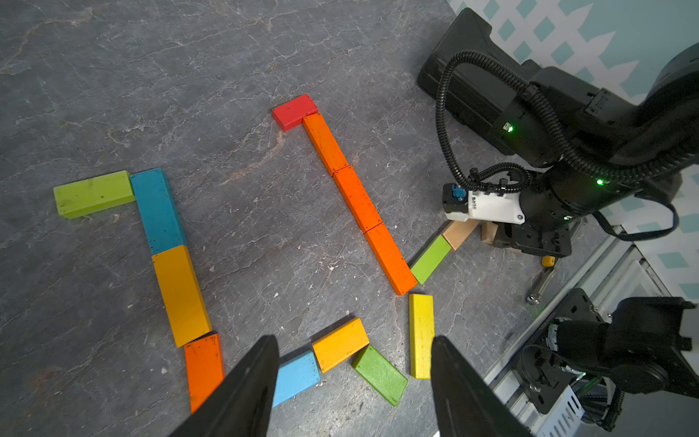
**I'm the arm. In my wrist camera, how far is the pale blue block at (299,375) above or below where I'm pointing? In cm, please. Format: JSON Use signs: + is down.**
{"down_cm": 16.7}

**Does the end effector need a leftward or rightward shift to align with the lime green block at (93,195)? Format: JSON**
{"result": "left"}

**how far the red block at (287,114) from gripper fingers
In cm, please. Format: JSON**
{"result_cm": 32.2}

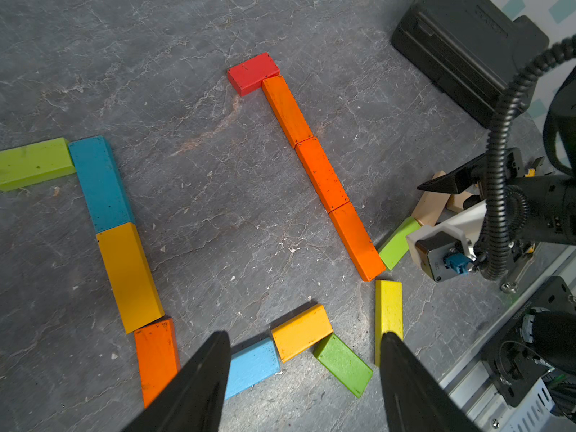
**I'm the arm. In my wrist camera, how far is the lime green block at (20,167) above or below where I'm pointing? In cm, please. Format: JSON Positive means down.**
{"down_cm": -2.2}

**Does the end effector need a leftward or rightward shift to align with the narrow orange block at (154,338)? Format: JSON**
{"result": "left"}

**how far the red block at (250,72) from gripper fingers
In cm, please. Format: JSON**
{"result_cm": 30.4}

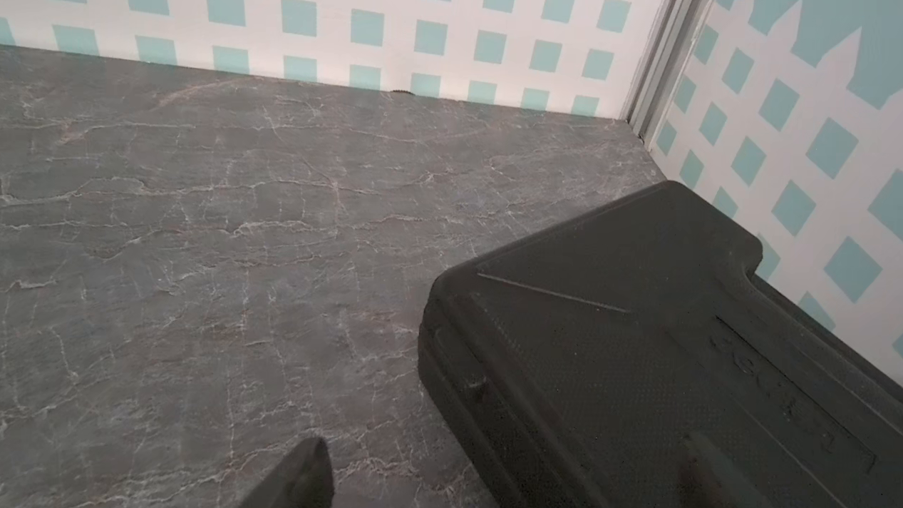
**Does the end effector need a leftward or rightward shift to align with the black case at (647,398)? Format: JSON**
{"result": "right"}

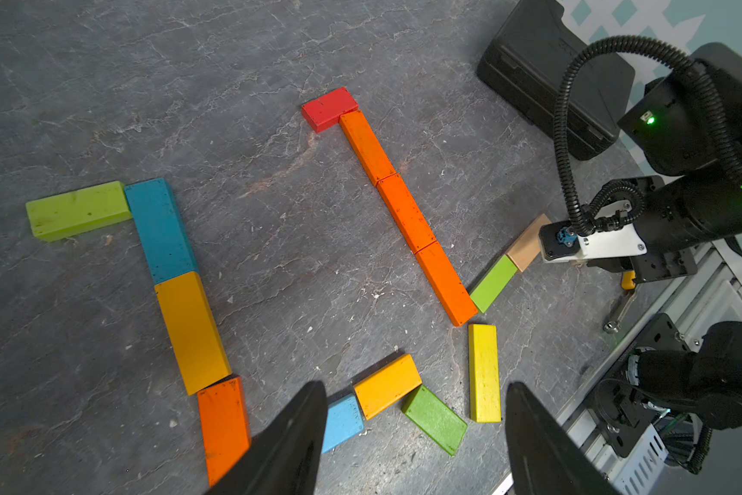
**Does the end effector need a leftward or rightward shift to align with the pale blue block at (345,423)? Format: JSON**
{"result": "left"}

